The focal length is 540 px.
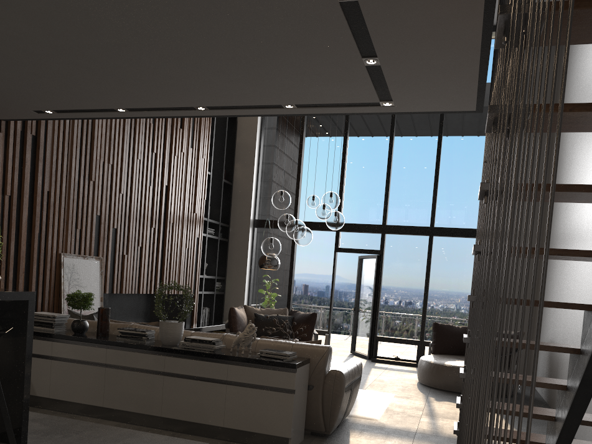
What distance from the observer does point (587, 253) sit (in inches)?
89.4

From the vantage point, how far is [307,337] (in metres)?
8.35

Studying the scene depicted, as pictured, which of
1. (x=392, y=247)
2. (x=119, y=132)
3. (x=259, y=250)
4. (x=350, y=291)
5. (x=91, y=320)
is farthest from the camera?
(x=350, y=291)

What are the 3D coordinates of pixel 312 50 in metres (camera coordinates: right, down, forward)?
(0.09, -0.96, 3.30)

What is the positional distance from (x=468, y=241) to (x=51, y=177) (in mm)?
6888

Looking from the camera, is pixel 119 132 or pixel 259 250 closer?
pixel 119 132

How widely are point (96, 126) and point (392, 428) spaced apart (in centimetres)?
478

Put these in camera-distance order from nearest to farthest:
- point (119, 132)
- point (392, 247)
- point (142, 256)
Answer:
point (119, 132), point (142, 256), point (392, 247)

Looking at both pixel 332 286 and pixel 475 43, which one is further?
pixel 332 286

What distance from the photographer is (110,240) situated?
691cm

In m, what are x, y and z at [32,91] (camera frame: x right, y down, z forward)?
(-2.05, -1.00, 4.43)

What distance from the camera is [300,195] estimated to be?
10785 millimetres

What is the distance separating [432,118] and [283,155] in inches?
112

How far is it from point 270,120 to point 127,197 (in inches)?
179

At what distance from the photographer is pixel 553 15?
110 centimetres

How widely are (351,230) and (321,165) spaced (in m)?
1.40

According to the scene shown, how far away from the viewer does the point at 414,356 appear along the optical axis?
383 inches

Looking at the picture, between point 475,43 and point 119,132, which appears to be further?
point 119,132

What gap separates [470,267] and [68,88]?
294 inches

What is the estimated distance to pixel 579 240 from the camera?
6188 millimetres

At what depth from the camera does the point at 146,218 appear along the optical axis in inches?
303

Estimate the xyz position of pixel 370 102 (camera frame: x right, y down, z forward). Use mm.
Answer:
(531, -837, 4076)

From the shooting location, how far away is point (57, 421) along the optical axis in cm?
358
